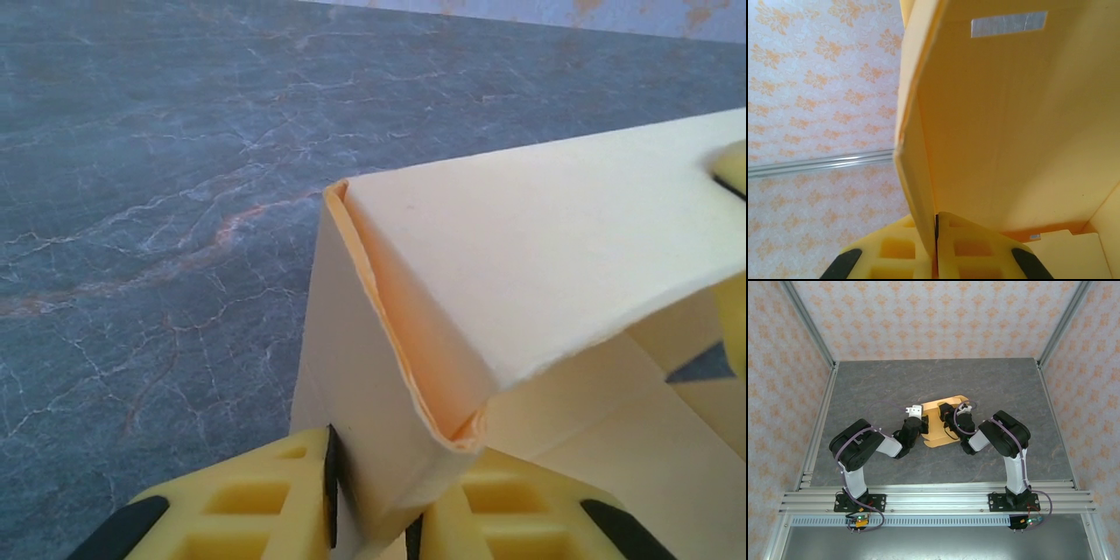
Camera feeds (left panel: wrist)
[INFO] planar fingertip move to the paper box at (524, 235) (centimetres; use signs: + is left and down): -2, -5
